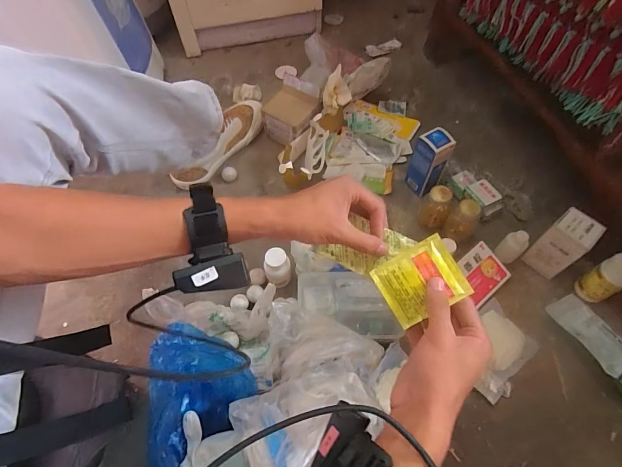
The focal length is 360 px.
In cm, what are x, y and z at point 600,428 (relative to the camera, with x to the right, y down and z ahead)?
(43.0, 28.9, 53.3)

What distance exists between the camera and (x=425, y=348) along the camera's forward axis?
30.9cm

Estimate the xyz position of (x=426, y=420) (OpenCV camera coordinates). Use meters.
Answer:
(0.091, 0.147, 0.283)

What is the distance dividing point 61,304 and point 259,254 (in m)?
0.352

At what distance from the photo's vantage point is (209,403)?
20.42 inches

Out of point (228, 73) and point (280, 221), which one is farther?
point (228, 73)

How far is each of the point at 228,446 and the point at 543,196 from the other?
0.749m

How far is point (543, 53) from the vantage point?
0.609 metres

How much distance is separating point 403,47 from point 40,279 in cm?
103.0

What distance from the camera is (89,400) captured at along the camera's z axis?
1.481ft

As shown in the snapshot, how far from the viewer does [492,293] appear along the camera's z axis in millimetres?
630

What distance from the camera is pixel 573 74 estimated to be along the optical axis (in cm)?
56.0

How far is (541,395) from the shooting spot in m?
0.564

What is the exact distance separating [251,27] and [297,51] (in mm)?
137

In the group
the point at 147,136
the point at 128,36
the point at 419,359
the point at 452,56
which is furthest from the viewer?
the point at 452,56

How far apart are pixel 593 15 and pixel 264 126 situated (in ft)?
1.945

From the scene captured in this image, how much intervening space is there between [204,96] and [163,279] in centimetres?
33.8

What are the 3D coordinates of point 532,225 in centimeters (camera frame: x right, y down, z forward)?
(44.5, -1.7, 71.9)

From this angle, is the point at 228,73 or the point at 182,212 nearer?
the point at 182,212

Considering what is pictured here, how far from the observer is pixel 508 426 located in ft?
1.773

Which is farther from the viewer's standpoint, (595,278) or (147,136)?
(595,278)

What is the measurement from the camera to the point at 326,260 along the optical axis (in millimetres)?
614

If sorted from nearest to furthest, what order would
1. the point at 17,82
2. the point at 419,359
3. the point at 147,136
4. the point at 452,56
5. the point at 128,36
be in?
the point at 419,359
the point at 17,82
the point at 147,136
the point at 128,36
the point at 452,56
